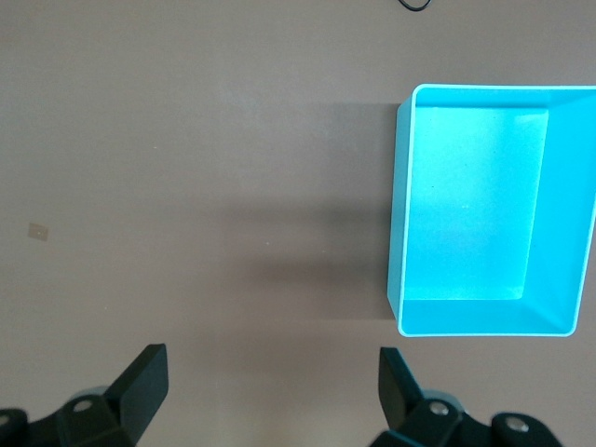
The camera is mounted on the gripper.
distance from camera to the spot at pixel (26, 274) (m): 0.562
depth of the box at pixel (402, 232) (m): 0.459
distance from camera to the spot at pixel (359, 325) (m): 0.581
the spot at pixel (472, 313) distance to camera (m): 0.530
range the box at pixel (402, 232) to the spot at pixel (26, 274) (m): 0.575
